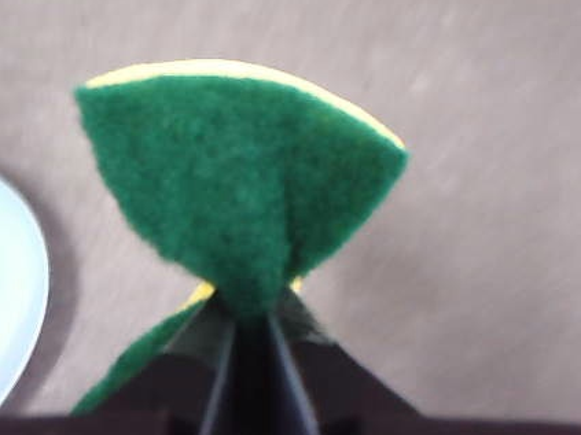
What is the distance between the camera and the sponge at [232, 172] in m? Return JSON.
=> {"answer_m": 0.115}
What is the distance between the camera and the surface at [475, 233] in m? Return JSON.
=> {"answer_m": 0.400}
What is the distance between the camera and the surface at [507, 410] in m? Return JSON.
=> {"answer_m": 0.348}
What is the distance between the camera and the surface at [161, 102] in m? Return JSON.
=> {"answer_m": 0.116}
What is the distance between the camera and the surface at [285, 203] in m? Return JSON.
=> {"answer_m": 0.119}
